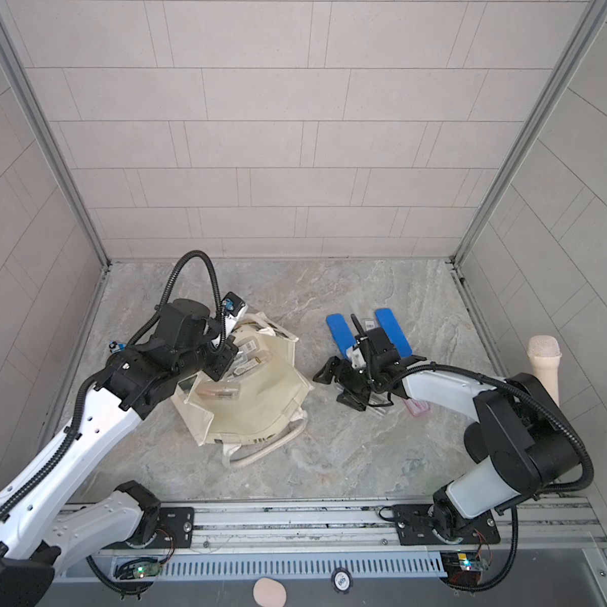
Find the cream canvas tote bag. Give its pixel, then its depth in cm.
(256, 409), 83.2 cm
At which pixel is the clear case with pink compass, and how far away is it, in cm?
(207, 391), 88.2 cm
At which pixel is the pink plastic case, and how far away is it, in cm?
(415, 406), 88.1 cm
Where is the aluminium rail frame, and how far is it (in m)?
(350, 541), 0.725 m
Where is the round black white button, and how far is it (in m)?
(340, 578), 0.682 m
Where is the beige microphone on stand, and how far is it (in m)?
(544, 352), 0.640 m
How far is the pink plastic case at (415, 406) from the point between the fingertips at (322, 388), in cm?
21.9
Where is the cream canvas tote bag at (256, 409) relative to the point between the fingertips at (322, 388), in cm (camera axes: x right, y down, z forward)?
-15.8, 2.9, -6.9
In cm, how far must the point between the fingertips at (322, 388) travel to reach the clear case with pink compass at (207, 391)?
27.7
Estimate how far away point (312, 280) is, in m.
1.165
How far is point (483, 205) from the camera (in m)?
1.074
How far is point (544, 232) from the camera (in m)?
0.879
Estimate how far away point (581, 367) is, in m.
0.785
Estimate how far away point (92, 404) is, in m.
0.451
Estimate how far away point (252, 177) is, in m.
1.024
